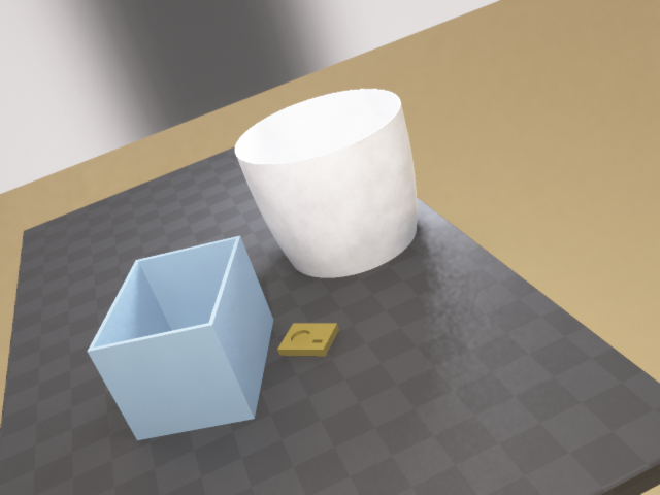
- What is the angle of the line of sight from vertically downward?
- 62°
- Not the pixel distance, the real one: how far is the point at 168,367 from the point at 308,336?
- 8.1 in
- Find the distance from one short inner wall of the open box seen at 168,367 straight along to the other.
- 7.4 in
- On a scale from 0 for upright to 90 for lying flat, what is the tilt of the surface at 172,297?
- 0°
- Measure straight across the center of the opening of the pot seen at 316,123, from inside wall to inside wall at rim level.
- 9.8 in
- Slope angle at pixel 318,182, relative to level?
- 89°
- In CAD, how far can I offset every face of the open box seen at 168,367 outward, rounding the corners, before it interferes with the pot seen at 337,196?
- 3.4 in
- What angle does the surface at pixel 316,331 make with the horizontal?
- 1°
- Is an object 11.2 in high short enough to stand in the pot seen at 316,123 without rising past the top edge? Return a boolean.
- false
